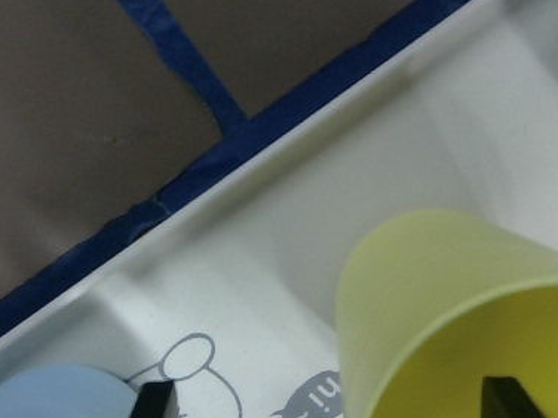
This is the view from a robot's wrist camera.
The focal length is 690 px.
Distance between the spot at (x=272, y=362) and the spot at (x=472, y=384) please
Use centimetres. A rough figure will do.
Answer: 6 centimeters
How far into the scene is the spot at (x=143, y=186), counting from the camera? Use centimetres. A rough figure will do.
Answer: 20 centimeters
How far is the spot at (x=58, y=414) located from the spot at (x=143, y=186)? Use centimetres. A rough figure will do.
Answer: 7 centimeters
